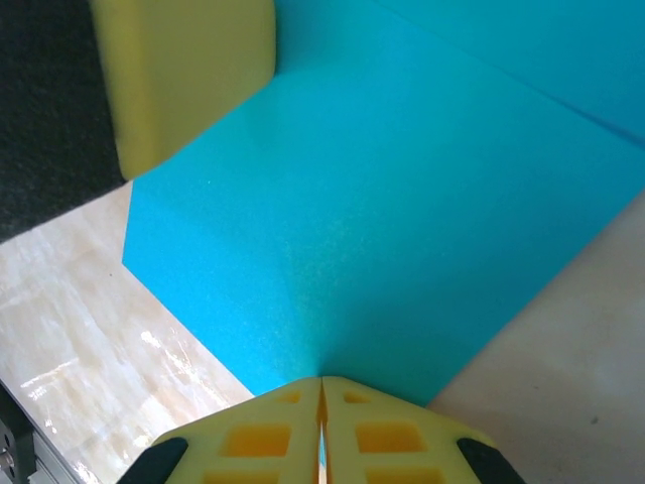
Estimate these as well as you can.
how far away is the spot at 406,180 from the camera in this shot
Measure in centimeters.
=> 6.8 cm.
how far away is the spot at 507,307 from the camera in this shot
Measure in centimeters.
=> 6.5 cm.
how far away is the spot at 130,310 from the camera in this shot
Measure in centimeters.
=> 13.3 cm.
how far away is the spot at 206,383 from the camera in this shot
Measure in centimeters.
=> 12.0 cm.
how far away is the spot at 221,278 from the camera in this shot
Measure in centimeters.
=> 10.1 cm.
